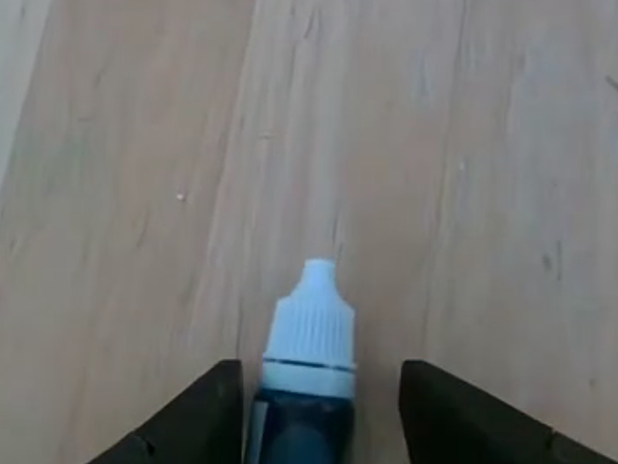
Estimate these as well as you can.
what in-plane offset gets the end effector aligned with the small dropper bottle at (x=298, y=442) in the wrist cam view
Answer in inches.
0.2 inches to the left, 0.1 inches down
